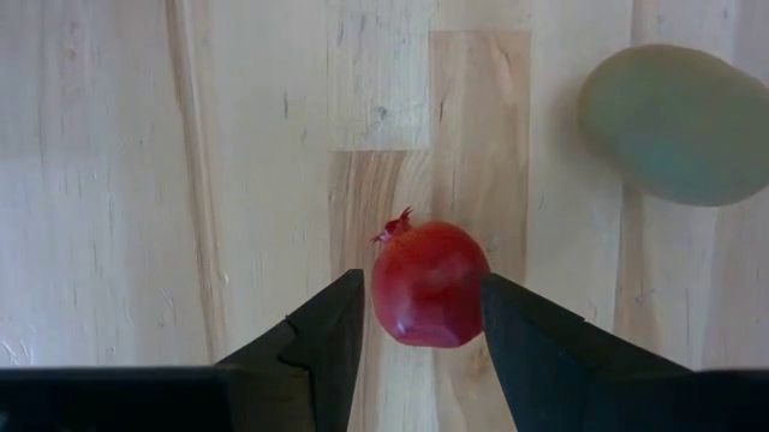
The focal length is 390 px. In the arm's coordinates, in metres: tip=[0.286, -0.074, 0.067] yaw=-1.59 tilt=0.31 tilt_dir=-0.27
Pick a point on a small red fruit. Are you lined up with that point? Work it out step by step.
Small red fruit: at (429, 285)
Spot straight below the gripper: (413, 273)
Error right in the picture: about 0.006 m
Error up in the picture: about -0.003 m
Picture right, in the arm's axes = (cos(yaw), sin(yaw)) = (cos(-1.59), sin(-1.59)) = (-0.019, -1.000)
Picture up, in the arm's axes = (-sin(yaw), cos(yaw)) = (1.000, -0.019)
Move = error right * picture right + error up * picture up = 0.006 * (-0.019, -1.000) + (-0.003) * (1.000, -0.019) = (-0.003, -0.006) m
New position = tip + move = (0.286, -0.074) + (-0.003, -0.006) = (0.283, -0.080) m
Distance to move = sqrt((-0.003)^2 + (-0.006)^2) = 0.007 m
Lined up (within 0.02 m)? 0.007 < 0.02, so yes
